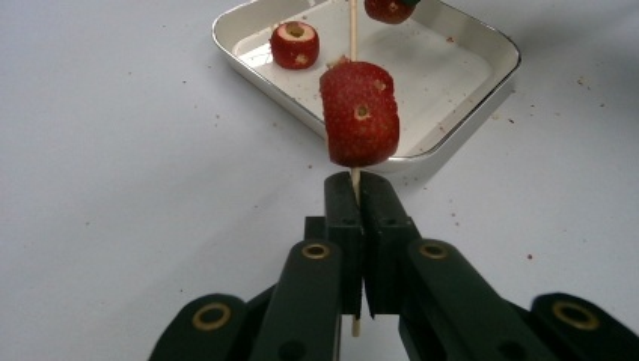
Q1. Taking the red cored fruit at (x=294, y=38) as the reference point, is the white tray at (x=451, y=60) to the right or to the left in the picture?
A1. right

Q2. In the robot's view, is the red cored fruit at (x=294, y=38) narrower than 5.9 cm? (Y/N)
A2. Y

